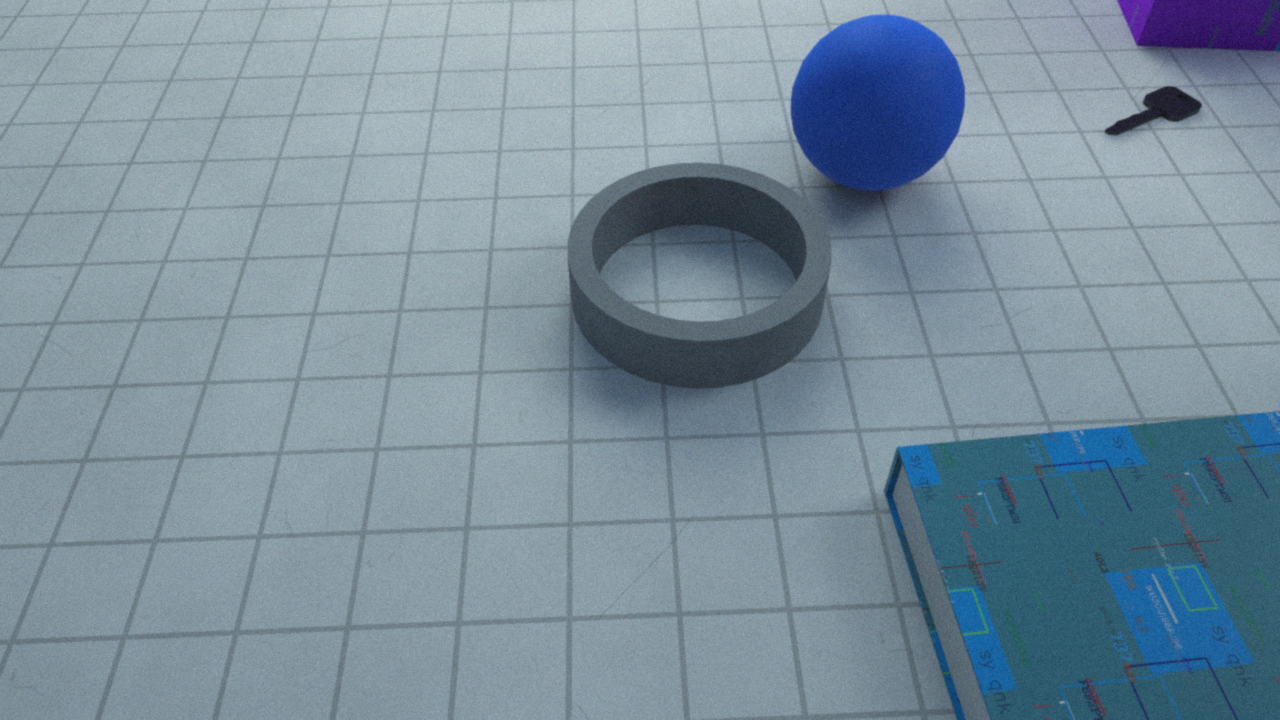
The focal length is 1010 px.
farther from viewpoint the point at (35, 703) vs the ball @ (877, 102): the ball @ (877, 102)
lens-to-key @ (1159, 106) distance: 44.4 cm
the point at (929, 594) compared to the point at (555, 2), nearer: the point at (929, 594)
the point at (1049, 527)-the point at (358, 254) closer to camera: the point at (1049, 527)
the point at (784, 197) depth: 37.3 cm
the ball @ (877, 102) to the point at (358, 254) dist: 20.4 cm
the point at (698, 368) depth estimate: 33.6 cm
